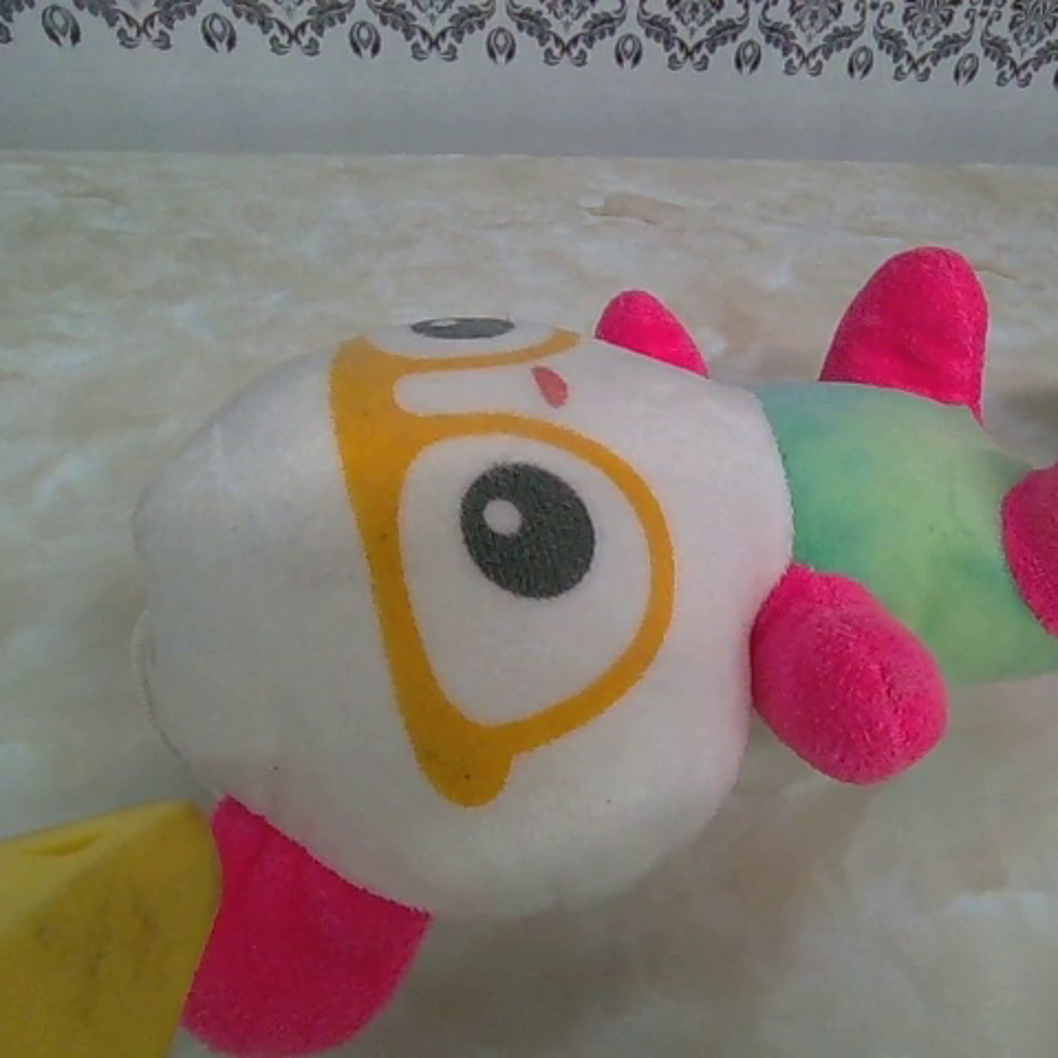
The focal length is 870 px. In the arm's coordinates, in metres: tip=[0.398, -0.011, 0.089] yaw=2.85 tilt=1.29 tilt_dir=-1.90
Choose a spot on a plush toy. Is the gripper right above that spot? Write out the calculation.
Plush toy: pixel (503, 598)
Going straight down, the gripper lands: below the picture
Gap right in the picture ~ -0.020 m
Gap up in the picture ~ 0.038 m
Picture right, in the arm's axes = (cos(yaw), sin(yaw)) = (cos(2.85), sin(2.85)) = (-0.958, 0.287)
Picture up, in the arm's axes = (-sin(yaw), cos(yaw)) = (-0.287, -0.958)
Move = gap right * picture right + gap up * picture up = -0.020 * (-0.958, 0.287) + 0.038 * (-0.287, -0.958) = (0.008, -0.042) m
Goal = tip + move = (0.398, -0.011) + (0.008, -0.042) = (0.406, -0.053) m
Distance to move = sqrt(0.008**2 + (-0.042)**2) = 0.043 m
Lined up (within 0.02 m)? 0.043 >= 0.02, so no
